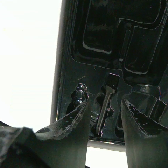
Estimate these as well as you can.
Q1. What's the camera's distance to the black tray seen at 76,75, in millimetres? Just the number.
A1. 162

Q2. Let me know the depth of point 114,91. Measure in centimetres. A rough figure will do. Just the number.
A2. 17

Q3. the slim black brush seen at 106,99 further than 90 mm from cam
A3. yes

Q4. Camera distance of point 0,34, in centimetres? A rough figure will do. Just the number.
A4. 21

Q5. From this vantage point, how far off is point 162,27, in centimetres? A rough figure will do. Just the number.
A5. 14

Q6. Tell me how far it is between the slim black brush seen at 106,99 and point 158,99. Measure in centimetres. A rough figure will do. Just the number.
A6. 6

